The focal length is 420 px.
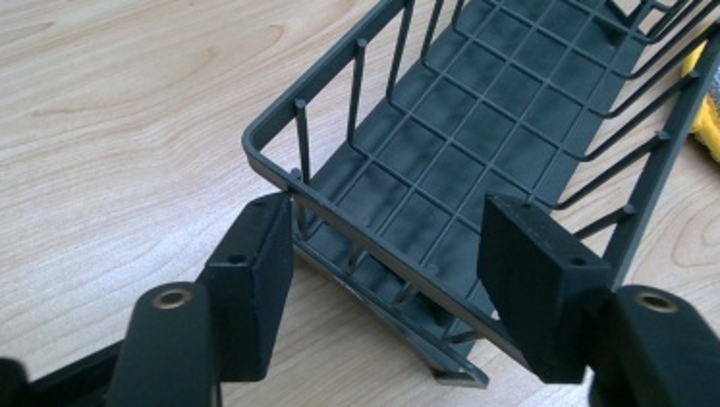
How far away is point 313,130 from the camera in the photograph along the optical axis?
224mm

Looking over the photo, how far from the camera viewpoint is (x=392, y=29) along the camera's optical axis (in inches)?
10.05

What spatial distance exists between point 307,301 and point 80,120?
0.501 ft

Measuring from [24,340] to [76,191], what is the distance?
0.227 feet

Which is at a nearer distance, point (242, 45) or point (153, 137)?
point (153, 137)

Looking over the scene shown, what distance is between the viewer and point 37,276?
0.182m

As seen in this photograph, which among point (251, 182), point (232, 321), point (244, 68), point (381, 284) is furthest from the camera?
point (244, 68)

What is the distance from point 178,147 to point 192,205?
0.111 feet

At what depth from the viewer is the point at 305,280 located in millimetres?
193

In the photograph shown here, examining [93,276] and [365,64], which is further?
[365,64]

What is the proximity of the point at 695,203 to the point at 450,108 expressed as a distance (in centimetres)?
14.3

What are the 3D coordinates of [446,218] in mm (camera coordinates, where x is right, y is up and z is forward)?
(40, -7, 193)

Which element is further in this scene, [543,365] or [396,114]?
[396,114]

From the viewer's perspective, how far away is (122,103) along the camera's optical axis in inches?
8.63

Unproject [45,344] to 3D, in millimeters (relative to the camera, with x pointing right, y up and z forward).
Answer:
(-134, -60, 173)

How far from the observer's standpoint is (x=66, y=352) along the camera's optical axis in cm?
17.3

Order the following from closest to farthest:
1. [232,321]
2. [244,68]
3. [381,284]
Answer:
[232,321] < [381,284] < [244,68]

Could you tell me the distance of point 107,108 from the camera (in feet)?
0.712

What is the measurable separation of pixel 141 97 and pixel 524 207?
20.8cm

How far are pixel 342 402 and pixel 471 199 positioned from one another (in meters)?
0.106

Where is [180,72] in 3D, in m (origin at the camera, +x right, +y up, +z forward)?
(-0.100, 0.073, 0.230)

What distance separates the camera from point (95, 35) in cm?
23.4

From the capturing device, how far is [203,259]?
0.632 feet
